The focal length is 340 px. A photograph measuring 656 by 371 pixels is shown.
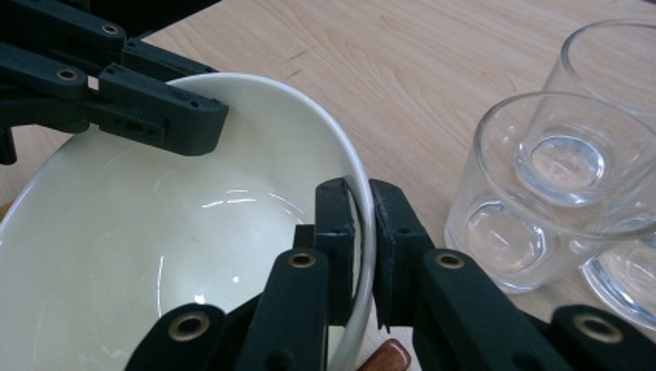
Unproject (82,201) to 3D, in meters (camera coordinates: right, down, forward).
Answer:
(-0.096, 0.006, 0.131)

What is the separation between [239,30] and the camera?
1.154 feet

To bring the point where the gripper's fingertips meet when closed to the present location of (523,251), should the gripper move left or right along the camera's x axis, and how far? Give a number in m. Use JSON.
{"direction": "right", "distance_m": 0.079}

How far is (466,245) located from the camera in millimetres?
180

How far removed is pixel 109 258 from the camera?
145 millimetres

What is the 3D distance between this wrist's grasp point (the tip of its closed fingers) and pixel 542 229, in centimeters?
7.2

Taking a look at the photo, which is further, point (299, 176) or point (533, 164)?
point (533, 164)

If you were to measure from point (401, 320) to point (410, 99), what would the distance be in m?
0.23

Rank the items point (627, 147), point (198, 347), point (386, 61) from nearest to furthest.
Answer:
point (198, 347)
point (627, 147)
point (386, 61)

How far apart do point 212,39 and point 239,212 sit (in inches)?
10.06

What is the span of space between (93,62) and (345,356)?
0.14 metres

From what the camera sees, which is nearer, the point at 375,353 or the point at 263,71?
the point at 375,353

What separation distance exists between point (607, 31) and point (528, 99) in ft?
0.24

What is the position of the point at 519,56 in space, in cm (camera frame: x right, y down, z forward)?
(16.8, -11.3, 29.2)

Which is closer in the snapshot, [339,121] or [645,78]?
[645,78]

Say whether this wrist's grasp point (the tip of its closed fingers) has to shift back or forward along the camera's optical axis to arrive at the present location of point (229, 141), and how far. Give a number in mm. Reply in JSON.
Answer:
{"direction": "forward", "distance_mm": 33}

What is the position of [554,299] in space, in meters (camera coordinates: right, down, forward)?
(0.124, 0.062, 0.182)

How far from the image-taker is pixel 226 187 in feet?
0.54

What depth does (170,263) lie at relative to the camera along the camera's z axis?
16.2 cm

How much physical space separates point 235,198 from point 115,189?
51 mm

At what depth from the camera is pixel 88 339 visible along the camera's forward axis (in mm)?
128

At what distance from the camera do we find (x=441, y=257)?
71 millimetres

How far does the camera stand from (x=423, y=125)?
0.846 feet

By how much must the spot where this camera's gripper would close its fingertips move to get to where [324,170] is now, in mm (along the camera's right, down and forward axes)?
(-10, -12, 13)

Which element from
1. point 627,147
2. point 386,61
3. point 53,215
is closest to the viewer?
point 53,215

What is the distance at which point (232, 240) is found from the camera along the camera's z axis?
167 millimetres

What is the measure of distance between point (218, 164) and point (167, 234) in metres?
0.04
